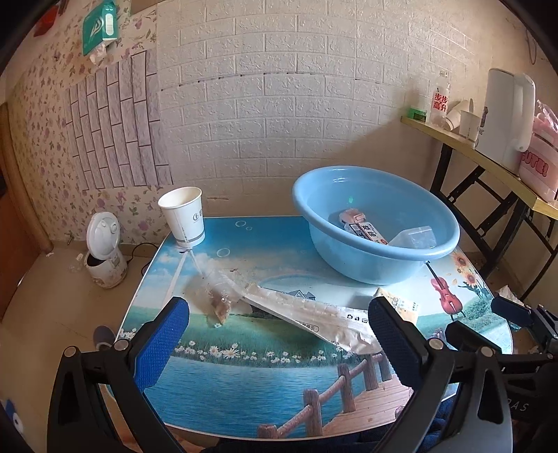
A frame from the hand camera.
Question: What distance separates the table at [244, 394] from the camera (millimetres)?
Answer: 162 mm

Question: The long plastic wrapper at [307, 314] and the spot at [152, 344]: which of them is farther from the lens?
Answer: the long plastic wrapper at [307, 314]

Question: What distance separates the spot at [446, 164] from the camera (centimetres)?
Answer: 56.0 cm

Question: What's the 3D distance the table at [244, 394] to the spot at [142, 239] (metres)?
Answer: 1.105 m

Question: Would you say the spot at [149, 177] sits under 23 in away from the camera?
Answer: no

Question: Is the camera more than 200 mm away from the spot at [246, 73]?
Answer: yes

